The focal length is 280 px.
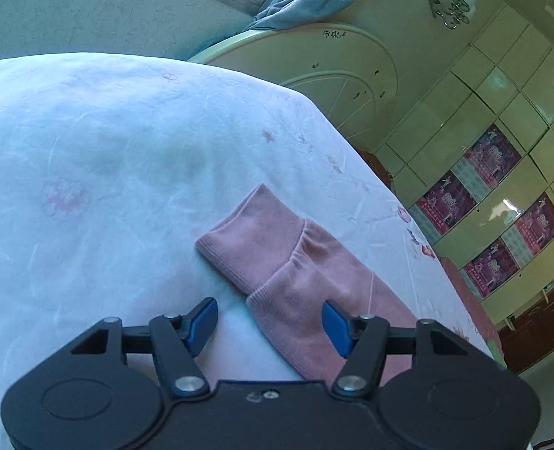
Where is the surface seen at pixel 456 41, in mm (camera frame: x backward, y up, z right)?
(-1407, 1419, 1359)

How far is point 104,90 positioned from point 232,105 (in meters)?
0.136

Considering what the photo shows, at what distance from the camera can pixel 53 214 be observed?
0.102 meters

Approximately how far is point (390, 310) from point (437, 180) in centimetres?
227.4

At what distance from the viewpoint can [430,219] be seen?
7.070 feet

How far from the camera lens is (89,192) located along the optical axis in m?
0.123

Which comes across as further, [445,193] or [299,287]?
[445,193]

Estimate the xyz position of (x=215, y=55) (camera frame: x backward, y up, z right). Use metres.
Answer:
(-0.567, 0.414, -0.146)

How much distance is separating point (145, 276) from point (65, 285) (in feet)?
0.140

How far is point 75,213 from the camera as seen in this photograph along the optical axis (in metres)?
0.112

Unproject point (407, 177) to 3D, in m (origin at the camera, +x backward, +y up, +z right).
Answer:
(-2.209, 0.430, 1.142)

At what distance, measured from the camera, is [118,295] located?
0.111 meters

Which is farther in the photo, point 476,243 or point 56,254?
point 476,243

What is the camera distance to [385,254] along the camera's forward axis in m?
0.320

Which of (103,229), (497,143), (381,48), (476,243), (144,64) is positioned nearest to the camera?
(103,229)

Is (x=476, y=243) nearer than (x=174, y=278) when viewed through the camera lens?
No

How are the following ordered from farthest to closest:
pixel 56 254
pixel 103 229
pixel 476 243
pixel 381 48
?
pixel 476 243 → pixel 381 48 → pixel 103 229 → pixel 56 254

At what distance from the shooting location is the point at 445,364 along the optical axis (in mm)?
59

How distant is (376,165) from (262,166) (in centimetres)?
150.0

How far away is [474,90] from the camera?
166.6cm

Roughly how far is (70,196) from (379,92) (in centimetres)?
154.6

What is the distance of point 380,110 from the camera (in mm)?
1525
